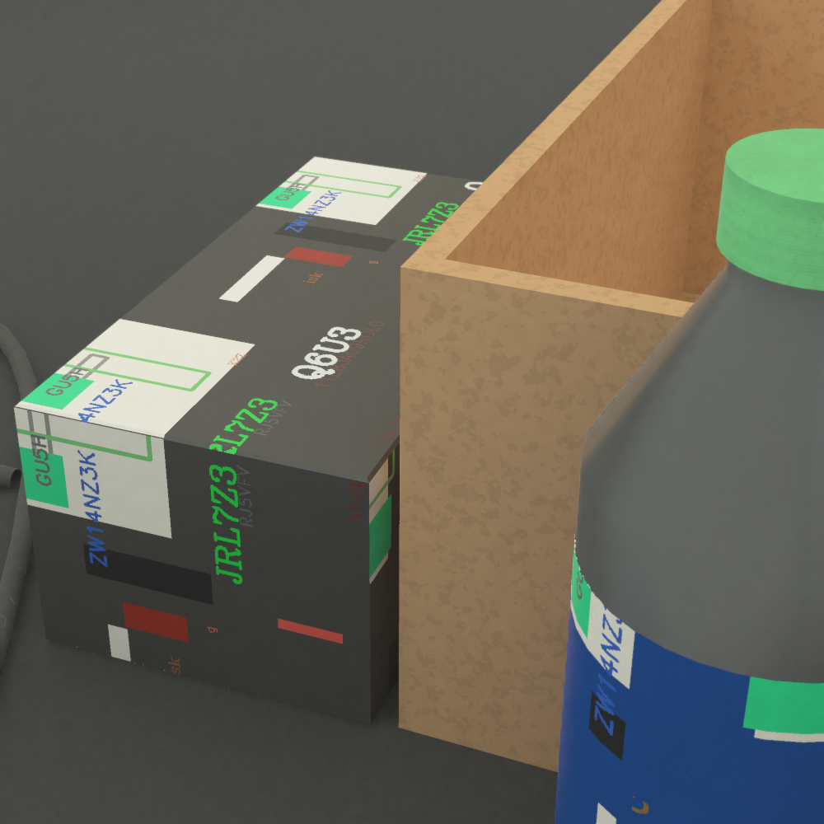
What's the range from the camera to pixel (578,68) in centimeters? Number only.
Answer: 80.5
Can you tell how far the box near (243,451) is from the camera in centimeters? Number only.
Answer: 34.8
Find the distance between pixel (346,549) and the camera. [centimeters] Number only.
Answer: 34.9
is pixel (728,8) behind pixel (694,759) depth-wise
(Y/N)
Answer: Y
Which is the far one, pixel (117,394) or pixel (723,109)?
Answer: pixel (723,109)
How far from the camera would you say pixel (365,343) is in centimeters? Number only.
Answer: 39.2
